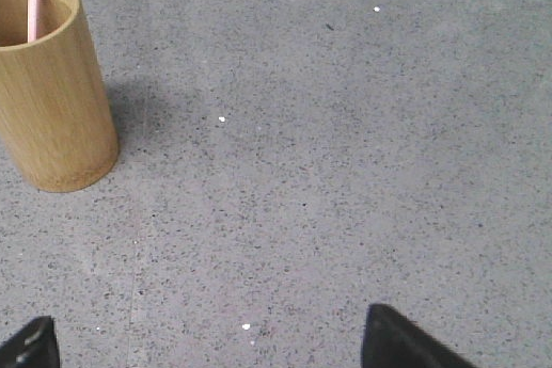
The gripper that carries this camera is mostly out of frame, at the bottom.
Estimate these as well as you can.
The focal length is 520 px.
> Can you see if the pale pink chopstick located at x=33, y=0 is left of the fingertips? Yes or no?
yes
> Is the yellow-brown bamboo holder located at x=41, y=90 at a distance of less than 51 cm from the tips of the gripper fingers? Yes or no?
yes
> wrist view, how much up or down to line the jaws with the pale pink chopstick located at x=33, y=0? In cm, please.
up 7.5 cm
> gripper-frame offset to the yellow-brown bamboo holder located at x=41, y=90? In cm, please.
left 10.2 cm, up 2.6 cm, forward 21.5 cm
